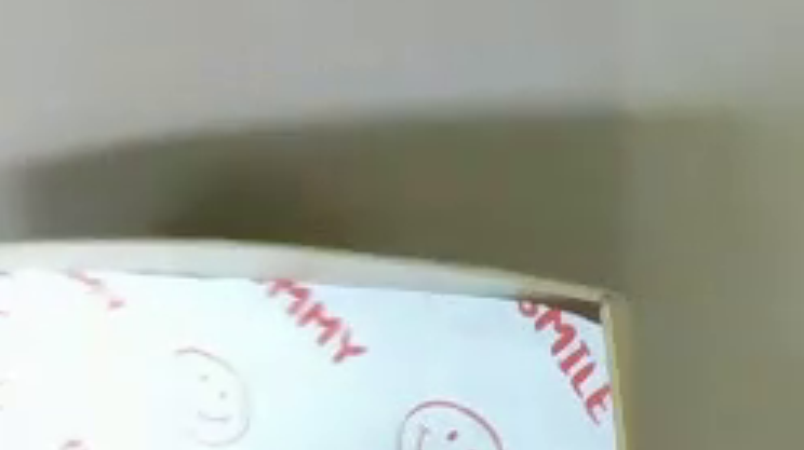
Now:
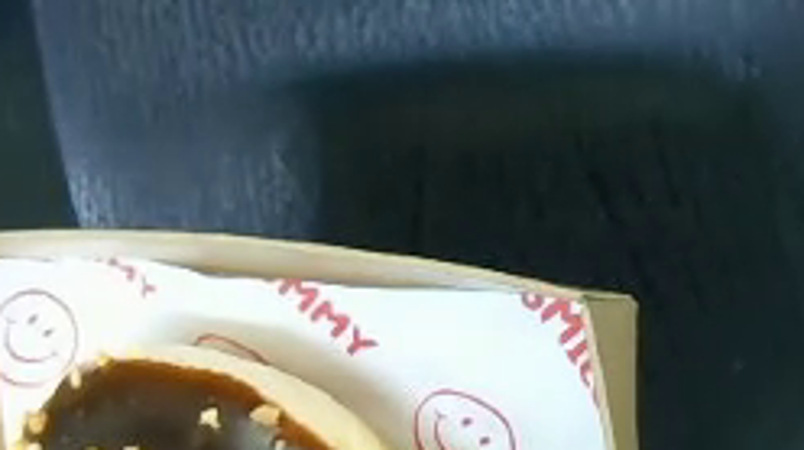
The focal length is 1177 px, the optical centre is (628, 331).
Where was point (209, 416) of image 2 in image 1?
moved
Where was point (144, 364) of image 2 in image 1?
moved
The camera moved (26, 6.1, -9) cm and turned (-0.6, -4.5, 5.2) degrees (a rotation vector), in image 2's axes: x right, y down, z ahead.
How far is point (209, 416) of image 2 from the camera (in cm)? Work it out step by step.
In image 1: it moved, so can't triangulate
Depth by eye ≈ 14.9 cm
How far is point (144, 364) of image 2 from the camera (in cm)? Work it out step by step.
In image 1: it moved, so can't triangulate
Depth by eye ≈ 15.5 cm
